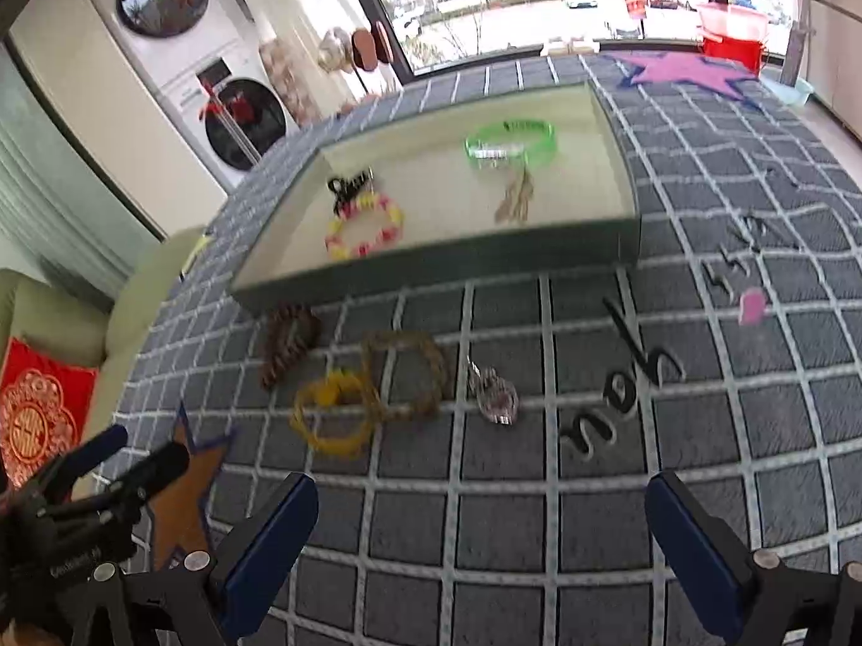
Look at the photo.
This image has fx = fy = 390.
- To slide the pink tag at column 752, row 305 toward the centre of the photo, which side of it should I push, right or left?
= right
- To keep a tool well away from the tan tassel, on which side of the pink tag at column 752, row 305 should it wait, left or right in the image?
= right
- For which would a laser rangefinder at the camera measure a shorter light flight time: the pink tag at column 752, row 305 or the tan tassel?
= the pink tag
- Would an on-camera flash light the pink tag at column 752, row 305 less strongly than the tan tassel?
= no
